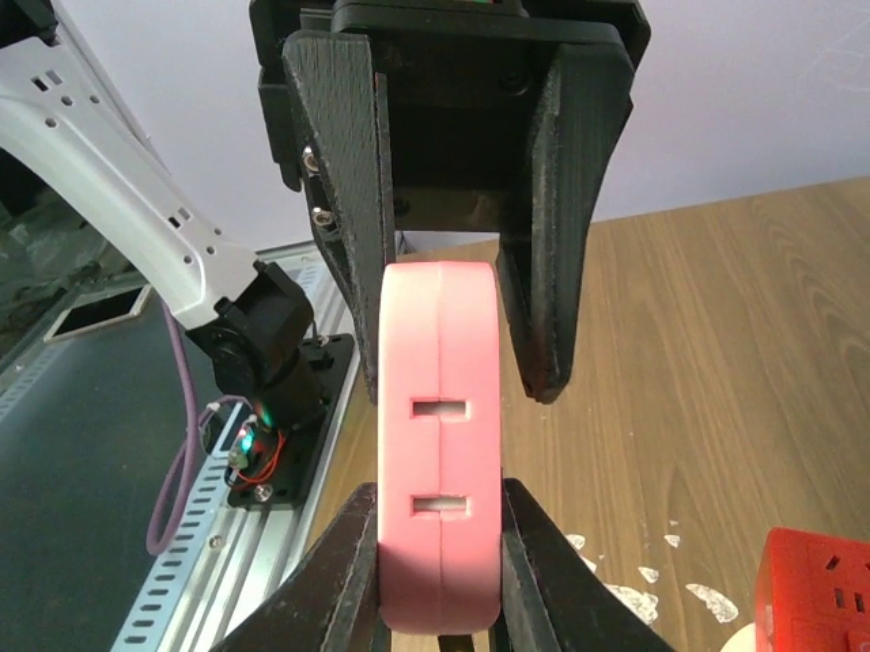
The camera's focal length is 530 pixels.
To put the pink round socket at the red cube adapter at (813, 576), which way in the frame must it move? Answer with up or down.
Down
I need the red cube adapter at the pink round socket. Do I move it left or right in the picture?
Left
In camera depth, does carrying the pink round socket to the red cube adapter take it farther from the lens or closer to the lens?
Farther
